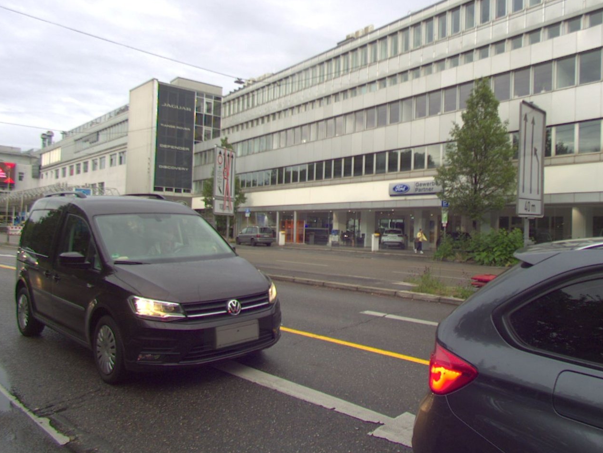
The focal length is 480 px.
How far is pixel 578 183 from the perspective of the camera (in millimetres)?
23077

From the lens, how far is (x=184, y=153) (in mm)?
62472

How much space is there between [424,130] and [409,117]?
3.07 m

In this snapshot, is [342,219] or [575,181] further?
[342,219]

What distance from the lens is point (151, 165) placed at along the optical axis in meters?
60.1

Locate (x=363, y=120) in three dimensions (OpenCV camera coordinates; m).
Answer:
(4.85, -8.01, 36.71)

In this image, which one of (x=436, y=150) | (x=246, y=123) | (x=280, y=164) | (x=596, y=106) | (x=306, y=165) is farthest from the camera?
(x=246, y=123)

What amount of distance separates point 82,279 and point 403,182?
2965 centimetres

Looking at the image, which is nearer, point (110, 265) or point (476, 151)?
point (110, 265)

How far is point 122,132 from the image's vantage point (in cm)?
6846

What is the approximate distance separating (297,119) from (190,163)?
77.4 feet

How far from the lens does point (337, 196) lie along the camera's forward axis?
127ft

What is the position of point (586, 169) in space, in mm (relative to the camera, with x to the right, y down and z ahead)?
(14275, -2753, 22824)

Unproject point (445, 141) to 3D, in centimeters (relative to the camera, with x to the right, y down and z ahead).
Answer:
(930, -533, 3007)

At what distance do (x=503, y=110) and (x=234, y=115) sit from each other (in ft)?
140

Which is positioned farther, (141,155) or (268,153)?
(141,155)

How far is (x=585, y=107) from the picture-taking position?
22946 mm

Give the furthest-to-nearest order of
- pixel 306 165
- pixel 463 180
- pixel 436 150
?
1. pixel 306 165
2. pixel 436 150
3. pixel 463 180

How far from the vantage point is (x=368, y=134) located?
35.9m

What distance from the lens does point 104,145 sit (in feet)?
244

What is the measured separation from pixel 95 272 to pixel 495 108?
24478 millimetres

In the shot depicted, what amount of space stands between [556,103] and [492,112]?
3463mm

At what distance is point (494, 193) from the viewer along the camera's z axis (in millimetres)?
26903
